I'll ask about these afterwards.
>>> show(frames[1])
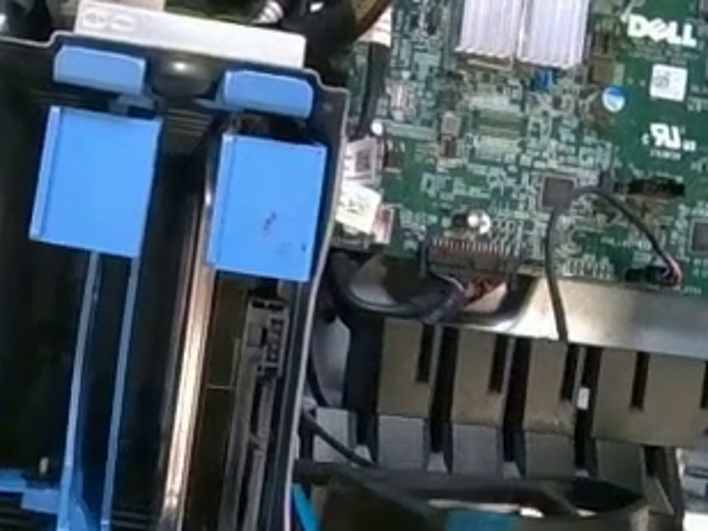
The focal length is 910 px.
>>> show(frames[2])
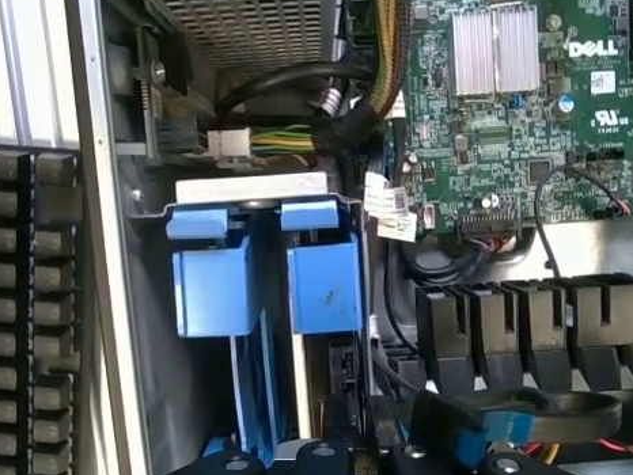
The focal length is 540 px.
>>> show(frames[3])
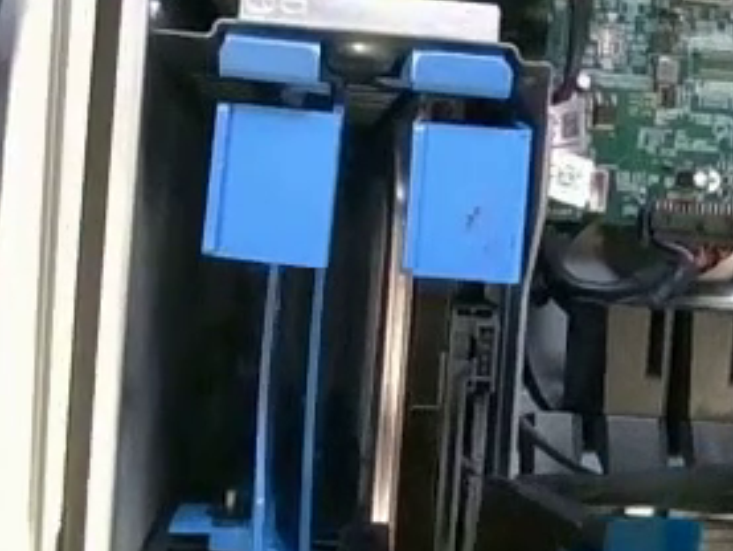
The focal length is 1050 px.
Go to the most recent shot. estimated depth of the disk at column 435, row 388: 18.7 cm.
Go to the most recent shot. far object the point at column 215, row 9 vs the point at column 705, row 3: The point at column 705, row 3.
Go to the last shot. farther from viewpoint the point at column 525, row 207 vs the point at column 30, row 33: The point at column 30, row 33.
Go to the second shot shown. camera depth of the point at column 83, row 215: 30.1 cm.
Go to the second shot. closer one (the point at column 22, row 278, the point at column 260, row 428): The point at column 260, row 428.
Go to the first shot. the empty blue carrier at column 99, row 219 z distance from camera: 16.8 cm.
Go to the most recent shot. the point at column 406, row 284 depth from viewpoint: 18.4 cm.
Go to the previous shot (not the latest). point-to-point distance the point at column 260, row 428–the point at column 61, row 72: 24.0 cm.
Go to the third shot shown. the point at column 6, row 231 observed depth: 33.0 cm.
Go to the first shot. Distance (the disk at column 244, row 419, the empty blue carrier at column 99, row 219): 5.0 cm.
